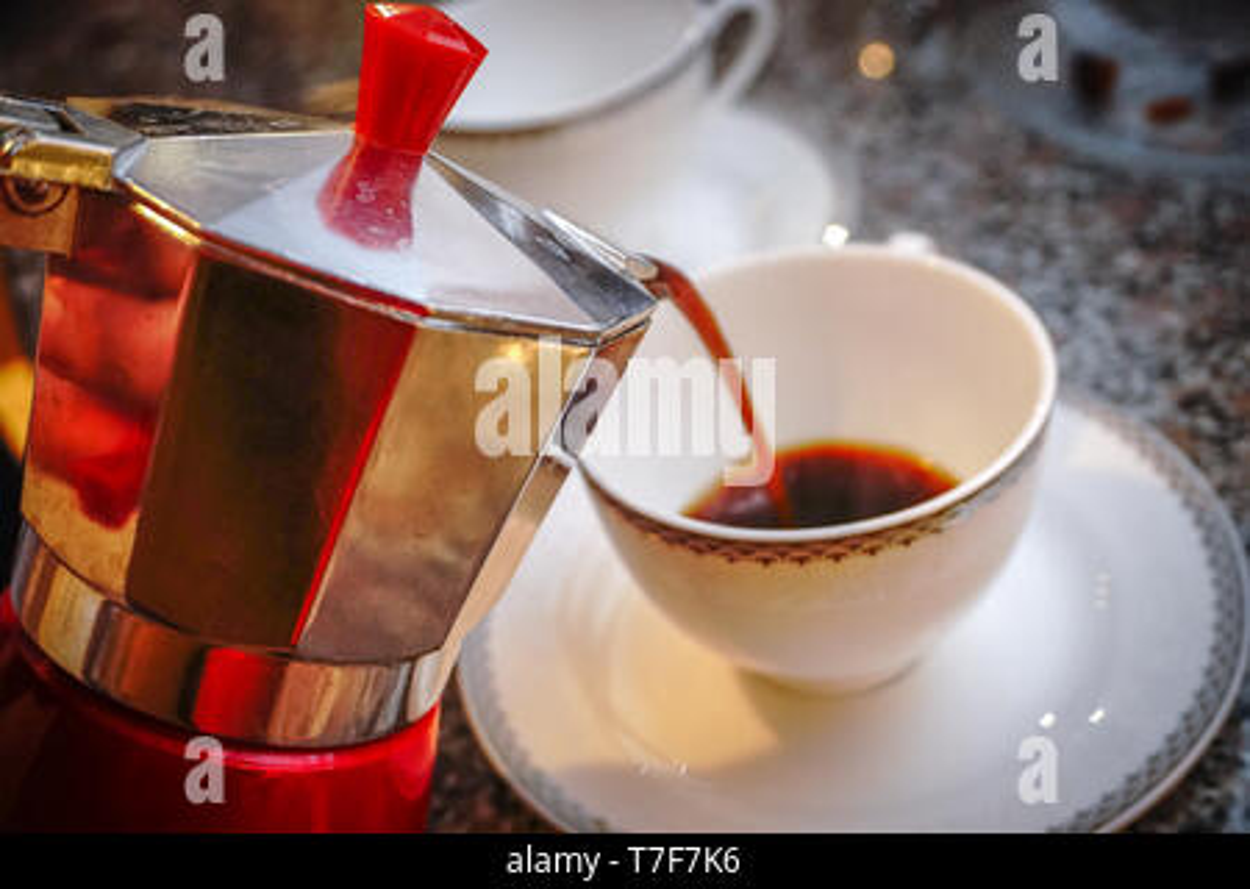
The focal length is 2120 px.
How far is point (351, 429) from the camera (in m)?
0.268
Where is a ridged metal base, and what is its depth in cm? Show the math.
Location: (212, 670)
Opposite edges: (18, 615), (412, 720)
Size in pixels = sqrt((412 - 18)**2 + (720 - 615)**2) = 408 px
Physical size ~ 5.6 cm
Depth = focal length * physical size / size in pixels = 2120 * 5.6 / 408 = 29.1 cm
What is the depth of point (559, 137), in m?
0.422
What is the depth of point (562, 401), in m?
0.277
